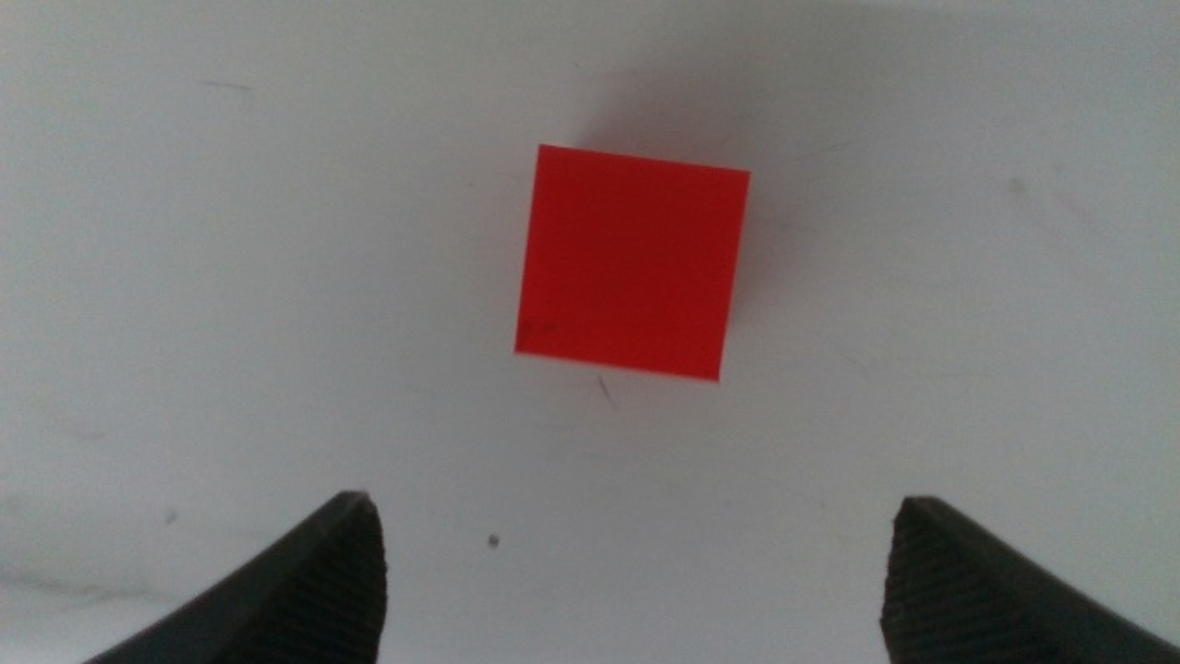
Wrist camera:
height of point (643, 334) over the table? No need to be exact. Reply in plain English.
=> Its height is 49 millimetres.
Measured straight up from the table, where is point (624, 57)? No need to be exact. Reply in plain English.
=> It's 0 millimetres up.
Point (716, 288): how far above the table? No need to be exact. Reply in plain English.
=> It's 49 millimetres up.
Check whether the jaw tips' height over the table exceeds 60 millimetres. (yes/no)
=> Yes.
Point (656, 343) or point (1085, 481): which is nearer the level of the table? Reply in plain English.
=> Point (1085, 481) is lower.
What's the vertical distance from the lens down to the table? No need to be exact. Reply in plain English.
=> It's 241 millimetres up.
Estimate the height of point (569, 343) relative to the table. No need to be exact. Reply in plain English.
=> Its height is 48 millimetres.
